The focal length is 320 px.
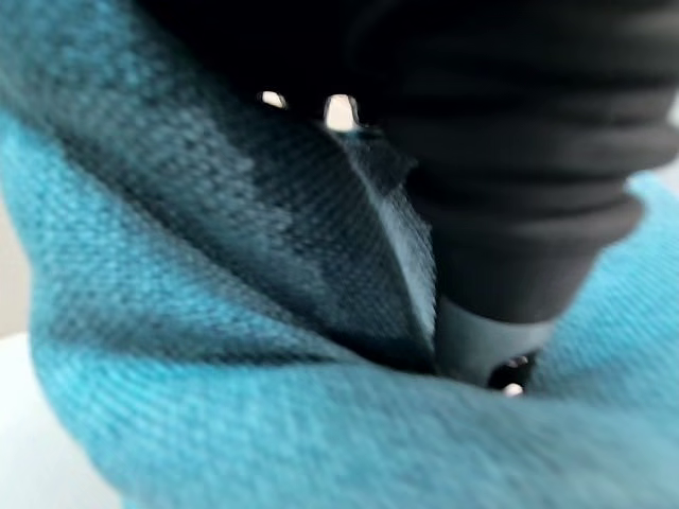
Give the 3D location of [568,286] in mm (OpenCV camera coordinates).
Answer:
(42, 5, 62)

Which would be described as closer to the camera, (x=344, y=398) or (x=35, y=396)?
(x=344, y=398)

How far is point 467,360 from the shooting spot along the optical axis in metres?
0.078

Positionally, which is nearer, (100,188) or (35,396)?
(100,188)

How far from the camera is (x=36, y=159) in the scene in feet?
0.215

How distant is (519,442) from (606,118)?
2.12 inches

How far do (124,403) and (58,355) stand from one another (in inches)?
0.77

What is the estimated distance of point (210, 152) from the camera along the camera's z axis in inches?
2.69

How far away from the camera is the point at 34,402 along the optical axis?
9.5cm

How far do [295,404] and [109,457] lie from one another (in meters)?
0.037

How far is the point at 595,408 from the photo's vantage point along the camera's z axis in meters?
0.065

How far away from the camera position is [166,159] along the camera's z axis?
67 millimetres

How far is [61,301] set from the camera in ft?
0.218

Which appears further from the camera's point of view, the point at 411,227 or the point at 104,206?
the point at 411,227

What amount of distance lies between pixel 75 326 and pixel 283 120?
0.207ft

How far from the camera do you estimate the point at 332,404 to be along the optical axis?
0.206ft

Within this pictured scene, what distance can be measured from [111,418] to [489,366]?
0.080 meters

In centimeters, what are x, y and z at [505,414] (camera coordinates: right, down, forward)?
(3.0, 2.9, 6.2)

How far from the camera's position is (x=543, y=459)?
55 millimetres

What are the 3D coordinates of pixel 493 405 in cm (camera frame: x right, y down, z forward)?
(2.8, 2.8, 6.4)
